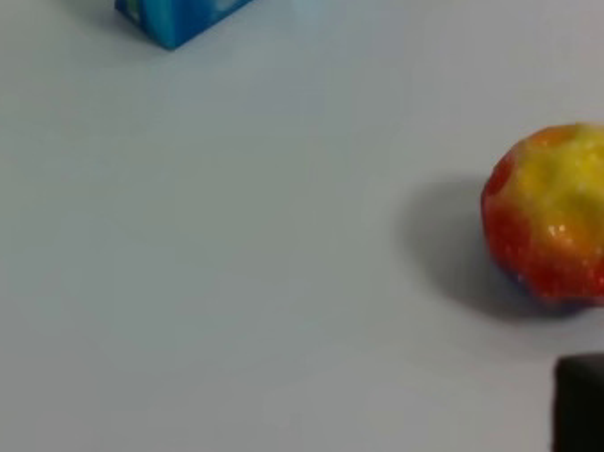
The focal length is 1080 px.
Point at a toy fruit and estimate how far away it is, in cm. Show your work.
Position in the image: (583, 211)
Edge pixels: (581, 124), (581, 302)
Apparent span = 302 - 124 = 178 px
Real span: about 6.4 cm
Distance from the camera = focal length * real span / apparent span = 1080 * 6.4 / 178 = 38.8 cm
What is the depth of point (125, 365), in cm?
40.4
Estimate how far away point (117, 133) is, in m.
0.478
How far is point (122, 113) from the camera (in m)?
0.485
